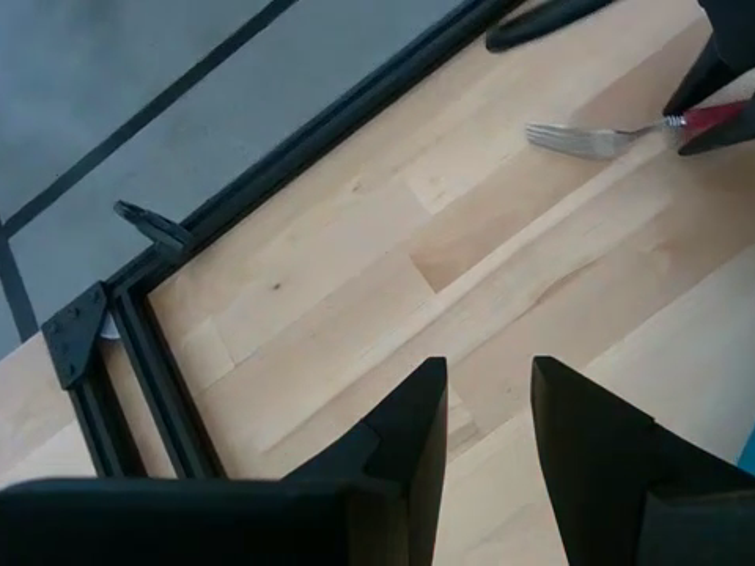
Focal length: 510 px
Which direction, left or right, aligns the end effector with the fork?
Answer: right
Determine the left-right offset of the black frame rail from the fingertips. A rough figure will do.
Answer: left by 26 cm
How far is it, along the gripper's heading, from the fingertips to the black frame rail? A rough figure will do.
Answer: roughly 26 cm
What is the projected distance from the fingertips to the fork along the approach direction? A rough figure will do.
Answer: roughly 26 cm
The fork - up or down from the gripper axis in the wrist image?
Answer: up
